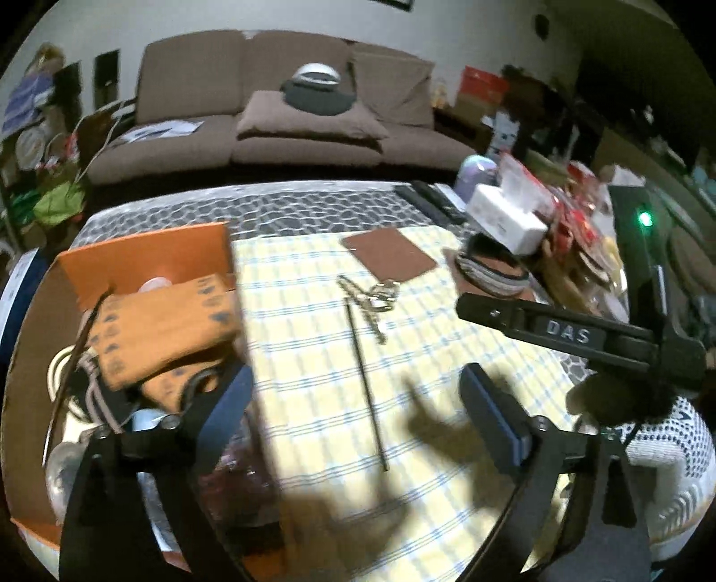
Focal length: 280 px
<question>Does the brown sofa located at [278, 108] lie farther from the camera than the white tissue box located at [506, 220]?</question>
<answer>Yes</answer>
<question>ok so the orange patterned pouch located at [166, 327] and the long thin dark stick located at [363, 372], which one is further away from the camera in this shot</question>
<answer>The long thin dark stick</answer>
<question>I need the actual distance from the long thin dark stick located at [363, 372] to the surface at [411, 79], not the on-screen one.</question>
<answer>1683 millimeters</answer>
<question>The orange box located at [148, 260] is it farther from camera than the brown square mat located at [388, 253]?</question>
<answer>No</answer>
<question>quick q: the surface at [267, 121] under 550 millimeters from the cam?</question>
<answer>No</answer>
<question>How far does the camera sit from the surface at [411, 79]?</question>
<answer>1267 millimeters</answer>
<question>Is the surface at [366, 298] at less than 900 millimeters from the camera?</question>
<answer>Yes</answer>
